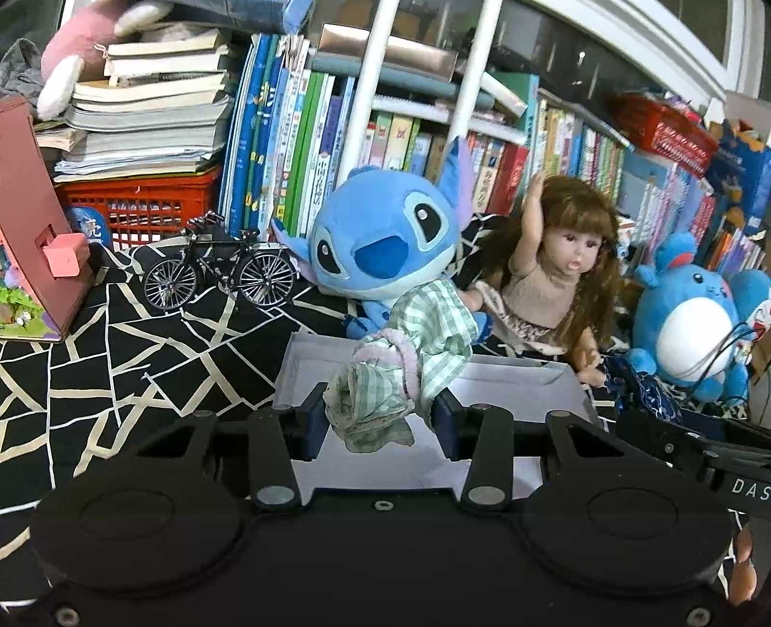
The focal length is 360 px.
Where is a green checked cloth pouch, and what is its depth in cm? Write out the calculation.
Position in the image: (410, 357)
Edge pixels: (365, 337), (436, 395)
Span in the image = sqrt((436 - 365)^2 + (395 - 337)^2) = 92 px
Physical span ≈ 3.5 cm
Distance = focal length * physical span / span in the image = 360 * 3.5 / 92 = 13.7 cm
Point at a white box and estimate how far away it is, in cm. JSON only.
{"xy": [521, 386], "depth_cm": 36.4}
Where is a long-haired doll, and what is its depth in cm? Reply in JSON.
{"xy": [554, 280], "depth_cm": 39.6}
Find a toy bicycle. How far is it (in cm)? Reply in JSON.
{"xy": [219, 275], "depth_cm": 37.1}
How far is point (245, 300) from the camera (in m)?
0.399
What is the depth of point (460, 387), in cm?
34.7
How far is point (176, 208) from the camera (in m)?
0.344
